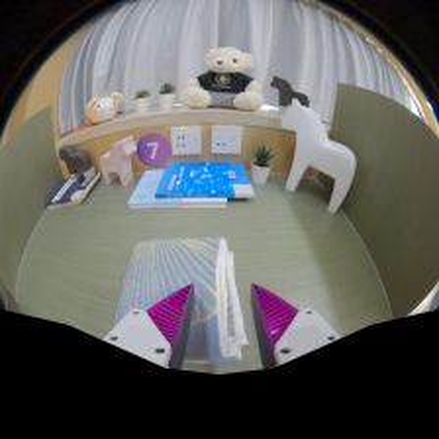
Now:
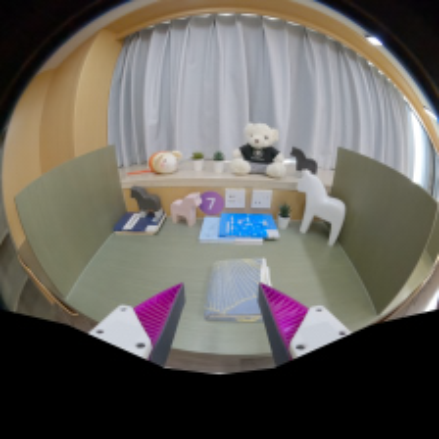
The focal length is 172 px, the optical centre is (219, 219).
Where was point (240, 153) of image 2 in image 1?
[196, 82]
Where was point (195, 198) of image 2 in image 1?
[123, 144]
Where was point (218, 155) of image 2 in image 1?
[166, 87]
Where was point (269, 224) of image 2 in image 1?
[238, 176]
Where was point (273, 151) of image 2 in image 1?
[245, 79]
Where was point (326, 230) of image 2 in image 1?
[323, 190]
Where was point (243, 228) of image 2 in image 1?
[197, 182]
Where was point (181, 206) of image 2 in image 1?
[110, 159]
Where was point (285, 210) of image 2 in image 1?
[263, 156]
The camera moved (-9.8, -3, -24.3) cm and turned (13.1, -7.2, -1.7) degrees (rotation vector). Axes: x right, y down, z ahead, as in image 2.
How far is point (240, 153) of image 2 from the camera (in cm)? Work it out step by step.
Same point in image 1: (196, 82)
Lens distortion: too large to triangulate
Estimated depth: about 75.0 cm
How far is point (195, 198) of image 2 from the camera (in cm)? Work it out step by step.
Same point in image 1: (123, 144)
Lens distortion: too large to triangulate
Estimated depth: about 67.7 cm
